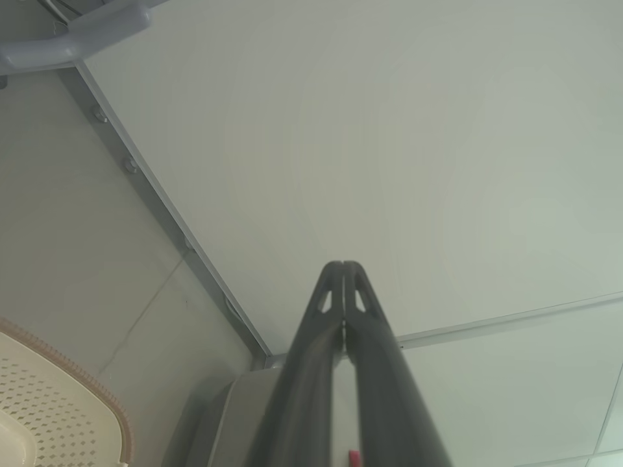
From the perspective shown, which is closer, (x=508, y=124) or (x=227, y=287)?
(x=508, y=124)

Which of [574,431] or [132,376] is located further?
[574,431]

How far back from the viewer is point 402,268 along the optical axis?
0.759 m

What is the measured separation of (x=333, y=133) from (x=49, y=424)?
58.6cm

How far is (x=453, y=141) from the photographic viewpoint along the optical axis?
558mm

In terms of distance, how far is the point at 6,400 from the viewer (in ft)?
1.250

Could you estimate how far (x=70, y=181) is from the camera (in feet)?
1.922

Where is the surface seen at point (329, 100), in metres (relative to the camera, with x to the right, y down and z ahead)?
(0.031, -0.237, 0.552)

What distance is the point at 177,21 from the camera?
20.15 inches

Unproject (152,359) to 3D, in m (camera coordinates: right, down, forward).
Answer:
(-0.317, 0.252, 0.665)

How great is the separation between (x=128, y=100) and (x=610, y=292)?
1.162m

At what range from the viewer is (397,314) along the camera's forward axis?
2.790 ft

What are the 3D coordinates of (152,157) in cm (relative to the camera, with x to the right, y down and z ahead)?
(-32.1, -15.4, 66.7)

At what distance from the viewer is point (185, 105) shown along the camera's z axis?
593mm

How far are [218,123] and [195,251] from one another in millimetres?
398

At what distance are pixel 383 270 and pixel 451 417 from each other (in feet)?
2.365

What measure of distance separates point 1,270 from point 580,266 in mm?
1079

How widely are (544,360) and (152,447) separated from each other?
1.009 meters

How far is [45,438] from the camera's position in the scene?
16.34 inches

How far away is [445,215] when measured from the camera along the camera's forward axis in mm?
655

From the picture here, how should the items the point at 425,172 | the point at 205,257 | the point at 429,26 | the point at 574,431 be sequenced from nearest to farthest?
the point at 429,26 < the point at 425,172 < the point at 205,257 < the point at 574,431

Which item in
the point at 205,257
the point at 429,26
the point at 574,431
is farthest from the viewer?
the point at 574,431

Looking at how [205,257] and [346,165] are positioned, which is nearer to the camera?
[346,165]
